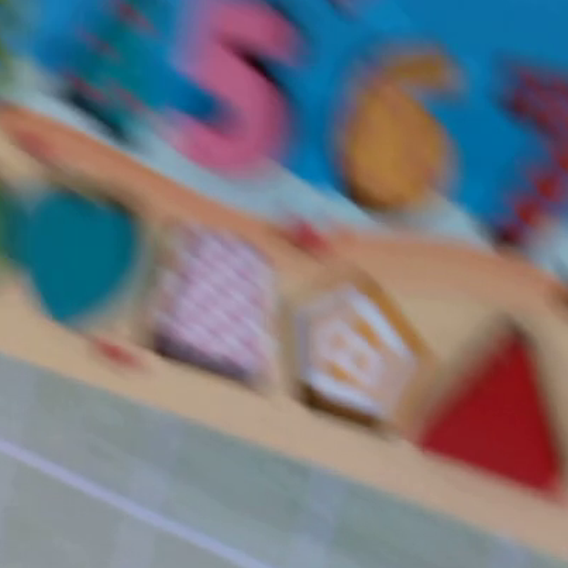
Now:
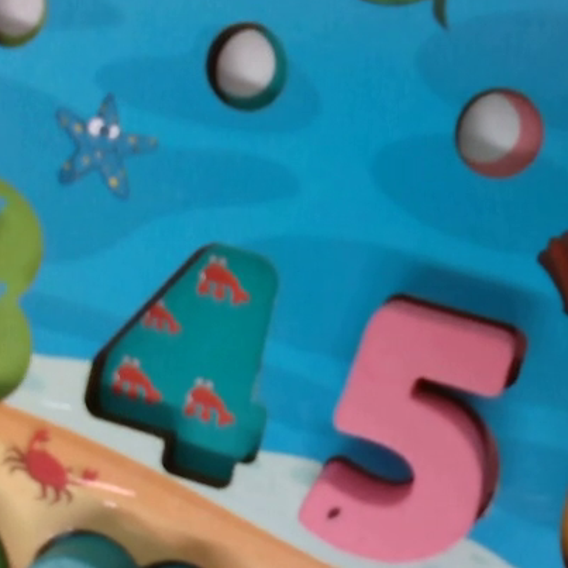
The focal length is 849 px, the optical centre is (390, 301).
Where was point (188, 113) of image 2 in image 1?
out of view
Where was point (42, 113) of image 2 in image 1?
out of view
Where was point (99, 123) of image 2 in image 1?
out of view
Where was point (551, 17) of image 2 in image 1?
out of view
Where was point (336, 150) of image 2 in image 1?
out of view
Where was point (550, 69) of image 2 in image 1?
out of view
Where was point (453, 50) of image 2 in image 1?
out of view
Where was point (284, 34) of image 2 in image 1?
out of view
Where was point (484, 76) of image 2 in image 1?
out of view
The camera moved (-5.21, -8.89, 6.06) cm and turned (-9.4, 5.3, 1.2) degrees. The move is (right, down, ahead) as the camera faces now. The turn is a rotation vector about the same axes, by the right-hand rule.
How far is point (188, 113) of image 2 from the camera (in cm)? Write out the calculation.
In image 1: out of view, so can't triangulate
Depth by eye ≈ 10.9 cm
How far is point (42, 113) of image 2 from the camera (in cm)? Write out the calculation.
In image 1: out of view, so can't triangulate
Depth by eye ≈ 11.3 cm
